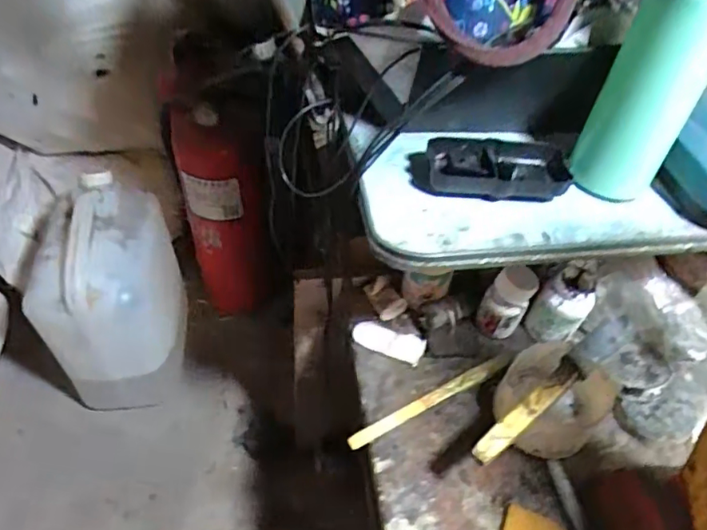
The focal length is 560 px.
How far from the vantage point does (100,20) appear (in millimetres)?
931

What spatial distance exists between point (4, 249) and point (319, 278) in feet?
2.091

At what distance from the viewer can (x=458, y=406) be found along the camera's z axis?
1.730ft

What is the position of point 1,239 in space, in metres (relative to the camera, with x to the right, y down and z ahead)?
(-0.585, -0.043, 0.950)

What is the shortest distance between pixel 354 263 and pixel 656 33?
0.344 meters

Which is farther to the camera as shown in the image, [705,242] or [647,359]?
[647,359]

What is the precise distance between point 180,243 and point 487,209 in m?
0.764

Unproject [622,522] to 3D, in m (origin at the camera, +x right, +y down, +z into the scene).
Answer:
(0.210, 0.201, 0.425)

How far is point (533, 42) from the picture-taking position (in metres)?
0.374

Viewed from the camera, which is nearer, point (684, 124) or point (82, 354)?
point (684, 124)

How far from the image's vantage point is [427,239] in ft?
1.342

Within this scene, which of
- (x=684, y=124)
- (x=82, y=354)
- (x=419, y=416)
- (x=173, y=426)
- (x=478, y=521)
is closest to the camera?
(x=684, y=124)

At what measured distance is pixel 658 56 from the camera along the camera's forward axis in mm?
368

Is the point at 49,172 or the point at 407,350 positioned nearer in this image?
the point at 407,350

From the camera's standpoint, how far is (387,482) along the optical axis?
18.69 inches

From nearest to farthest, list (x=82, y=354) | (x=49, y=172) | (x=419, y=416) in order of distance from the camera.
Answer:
(x=419, y=416), (x=82, y=354), (x=49, y=172)

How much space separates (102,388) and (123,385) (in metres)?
0.031

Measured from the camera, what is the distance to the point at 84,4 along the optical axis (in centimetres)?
93.3

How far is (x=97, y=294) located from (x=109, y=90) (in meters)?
0.419

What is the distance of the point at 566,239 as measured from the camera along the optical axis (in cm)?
41.9

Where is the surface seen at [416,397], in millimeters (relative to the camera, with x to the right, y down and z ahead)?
(60, 125, 525)

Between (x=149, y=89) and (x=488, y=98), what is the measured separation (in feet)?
2.134

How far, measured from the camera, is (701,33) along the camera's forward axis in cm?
35.3
